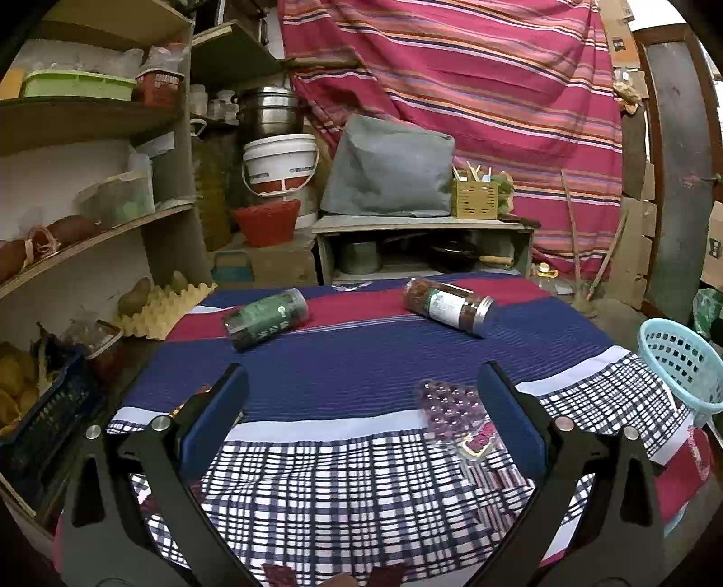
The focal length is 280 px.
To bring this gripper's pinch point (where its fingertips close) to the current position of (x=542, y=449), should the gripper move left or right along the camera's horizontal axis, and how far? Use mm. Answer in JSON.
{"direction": "right", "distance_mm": 51}

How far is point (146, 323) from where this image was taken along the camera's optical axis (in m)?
0.57

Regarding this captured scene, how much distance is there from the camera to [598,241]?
1.21 metres

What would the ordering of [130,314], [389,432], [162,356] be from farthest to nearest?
[130,314] > [162,356] > [389,432]

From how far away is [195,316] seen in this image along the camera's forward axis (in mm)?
458

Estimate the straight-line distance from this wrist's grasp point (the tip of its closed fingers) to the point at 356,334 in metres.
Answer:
0.28

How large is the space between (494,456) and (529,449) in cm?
18.1

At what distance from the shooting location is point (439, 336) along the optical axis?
1.258 ft

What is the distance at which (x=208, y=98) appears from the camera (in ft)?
2.97

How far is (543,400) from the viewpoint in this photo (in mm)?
241

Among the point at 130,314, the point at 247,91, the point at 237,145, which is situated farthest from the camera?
the point at 237,145

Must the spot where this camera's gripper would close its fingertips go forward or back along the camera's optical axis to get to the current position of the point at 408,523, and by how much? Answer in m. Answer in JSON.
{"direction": "forward", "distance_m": 0.020}

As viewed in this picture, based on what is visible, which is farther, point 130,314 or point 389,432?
point 130,314

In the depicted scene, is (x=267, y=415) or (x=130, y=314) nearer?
(x=267, y=415)

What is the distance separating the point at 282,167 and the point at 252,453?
943 mm

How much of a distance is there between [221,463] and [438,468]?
7.88 inches

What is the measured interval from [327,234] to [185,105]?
630 mm

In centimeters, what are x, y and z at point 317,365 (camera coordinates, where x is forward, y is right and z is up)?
(34.6, -5.7, -9.9)

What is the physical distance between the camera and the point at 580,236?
47.62 inches

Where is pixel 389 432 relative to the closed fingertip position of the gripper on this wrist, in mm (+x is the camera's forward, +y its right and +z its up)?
(110, 26, -103)

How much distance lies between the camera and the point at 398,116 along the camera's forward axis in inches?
41.10

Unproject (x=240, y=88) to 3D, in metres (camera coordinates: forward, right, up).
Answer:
(0.973, -0.571, 0.936)

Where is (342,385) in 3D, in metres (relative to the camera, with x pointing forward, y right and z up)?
(0.309, -0.022, -0.113)

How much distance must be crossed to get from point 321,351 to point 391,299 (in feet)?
0.55

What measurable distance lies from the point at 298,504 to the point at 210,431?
163mm

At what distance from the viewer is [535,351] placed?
31.8 centimetres

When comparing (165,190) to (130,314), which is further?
(165,190)
